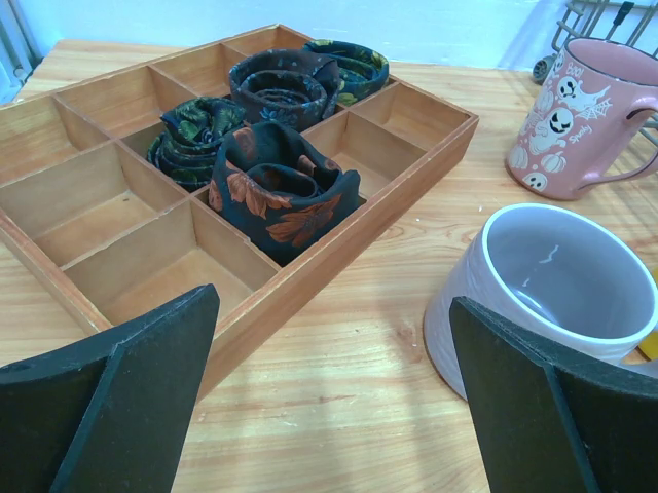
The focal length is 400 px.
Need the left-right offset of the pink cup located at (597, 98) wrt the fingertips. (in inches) 7.8 to the right
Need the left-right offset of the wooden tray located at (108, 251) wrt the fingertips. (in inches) 5.0 to the left
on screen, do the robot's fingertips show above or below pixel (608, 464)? above
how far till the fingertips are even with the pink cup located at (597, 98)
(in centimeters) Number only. 20.8
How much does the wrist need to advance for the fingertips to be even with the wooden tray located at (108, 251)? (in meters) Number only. 0.059
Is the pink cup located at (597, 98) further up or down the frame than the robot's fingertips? up
